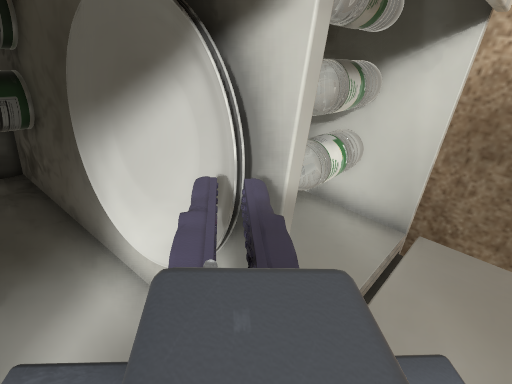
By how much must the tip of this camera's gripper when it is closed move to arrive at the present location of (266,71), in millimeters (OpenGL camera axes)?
(19, 65, -7)

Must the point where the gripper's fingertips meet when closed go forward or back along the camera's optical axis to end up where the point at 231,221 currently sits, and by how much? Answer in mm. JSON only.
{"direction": "forward", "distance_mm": 31}

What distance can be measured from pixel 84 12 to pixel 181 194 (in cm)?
14.4

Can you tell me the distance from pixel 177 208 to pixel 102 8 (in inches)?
5.70

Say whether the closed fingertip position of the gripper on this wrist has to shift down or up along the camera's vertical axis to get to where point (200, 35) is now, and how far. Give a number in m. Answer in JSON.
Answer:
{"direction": "up", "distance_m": 0.078}

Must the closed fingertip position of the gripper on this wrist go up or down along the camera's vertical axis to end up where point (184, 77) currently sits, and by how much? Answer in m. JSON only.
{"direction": "up", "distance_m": 0.069}

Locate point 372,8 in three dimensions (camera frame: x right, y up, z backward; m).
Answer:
(0.127, 0.200, -0.355)

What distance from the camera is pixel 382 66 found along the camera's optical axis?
454 mm

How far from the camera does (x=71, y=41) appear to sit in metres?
0.250

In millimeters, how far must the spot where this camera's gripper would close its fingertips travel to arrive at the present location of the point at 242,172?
17

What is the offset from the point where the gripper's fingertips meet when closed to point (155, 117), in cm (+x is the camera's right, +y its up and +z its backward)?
(-5.8, 5.3, -6.3)

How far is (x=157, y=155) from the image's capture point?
0.243 m

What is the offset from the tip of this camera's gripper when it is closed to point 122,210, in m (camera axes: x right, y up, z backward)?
(-0.105, -0.016, -0.121)

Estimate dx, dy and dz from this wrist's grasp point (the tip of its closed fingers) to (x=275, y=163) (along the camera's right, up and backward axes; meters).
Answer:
(0.025, 0.017, -0.021)

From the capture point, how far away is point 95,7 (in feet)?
0.725

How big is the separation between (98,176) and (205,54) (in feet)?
0.603

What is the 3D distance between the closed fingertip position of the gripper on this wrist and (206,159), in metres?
0.046

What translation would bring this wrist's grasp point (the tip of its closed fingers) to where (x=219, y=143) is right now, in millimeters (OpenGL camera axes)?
(-8, 28, -21)

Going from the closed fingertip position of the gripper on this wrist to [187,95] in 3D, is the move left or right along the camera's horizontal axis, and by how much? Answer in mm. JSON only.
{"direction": "left", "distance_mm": 29}

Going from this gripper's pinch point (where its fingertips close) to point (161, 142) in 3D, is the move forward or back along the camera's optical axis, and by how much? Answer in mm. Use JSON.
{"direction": "forward", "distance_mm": 67}
